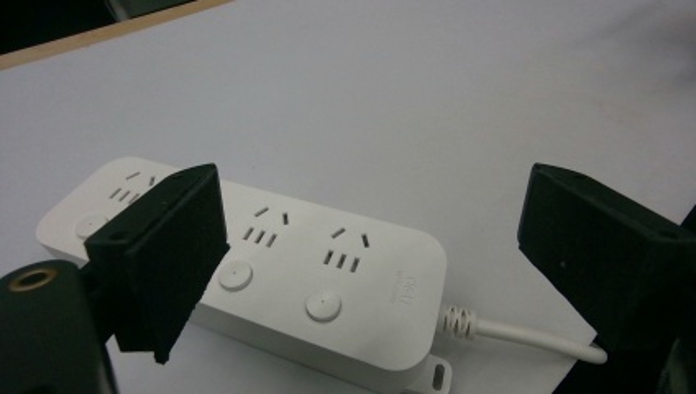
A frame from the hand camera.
> How far does the camera sit from the spot at 366,122, in millimeters? No need to be exact. Leave out the unit.
288
> From the camera, how far is the spot at 150,340, in millimeters? No need to be exact. Leave out the unit.
68
> From where this photo was taken, how far away is the spot at 342,332, in millimeters? No need to be exact. Leave out the unit.
143
> Which of the two, the spot at 146,25 or the spot at 48,64, is further from the camera?
spot at 146,25
> the spot at 91,273 or the spot at 114,355 nearer to camera
spot at 91,273
> The spot at 366,122 to the spot at 146,25, how far, in millimeters? No need to be exact. Leave out the unit.
360
> In the actual world, the spot at 150,340 is how far from the spot at 48,64, in millimeters? No need to be exact. Leave out the unit.
456
